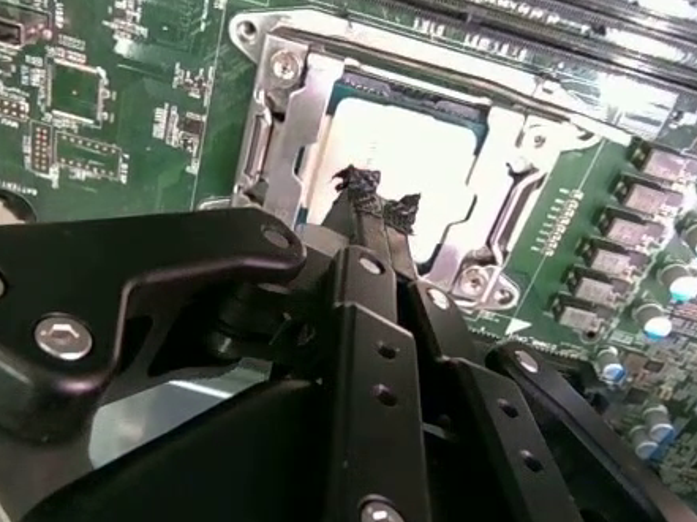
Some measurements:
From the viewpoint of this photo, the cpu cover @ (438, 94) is 6.5 inches away.
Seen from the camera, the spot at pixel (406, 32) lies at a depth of 6.3 inches.
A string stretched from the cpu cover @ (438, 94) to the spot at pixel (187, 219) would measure 3.4 inches.
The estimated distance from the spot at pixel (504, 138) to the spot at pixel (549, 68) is 0.8 inches.
